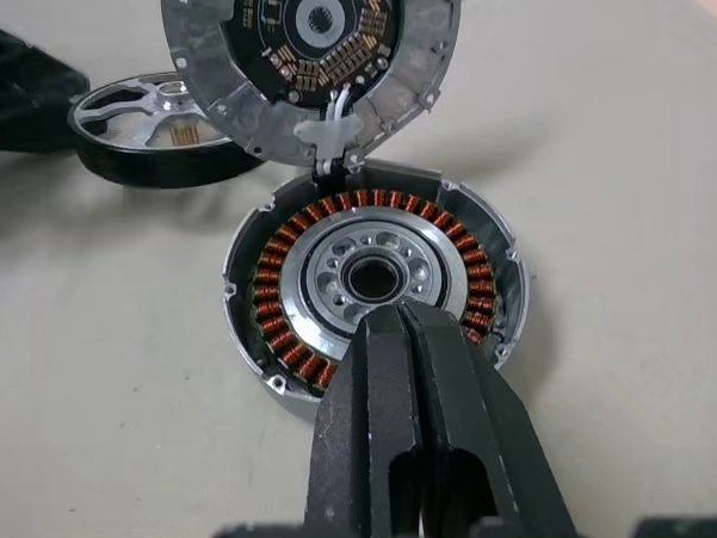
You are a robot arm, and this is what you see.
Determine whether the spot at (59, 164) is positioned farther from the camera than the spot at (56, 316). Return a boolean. True
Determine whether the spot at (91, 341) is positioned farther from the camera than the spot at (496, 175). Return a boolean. False
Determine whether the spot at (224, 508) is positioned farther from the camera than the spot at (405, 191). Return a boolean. False
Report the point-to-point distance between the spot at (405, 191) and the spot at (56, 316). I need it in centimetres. Approximately 13.7 cm.
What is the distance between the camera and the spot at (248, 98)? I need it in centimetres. Approximately 15.0 cm.
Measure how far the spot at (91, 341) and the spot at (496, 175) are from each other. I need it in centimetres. Approximately 17.4 cm.
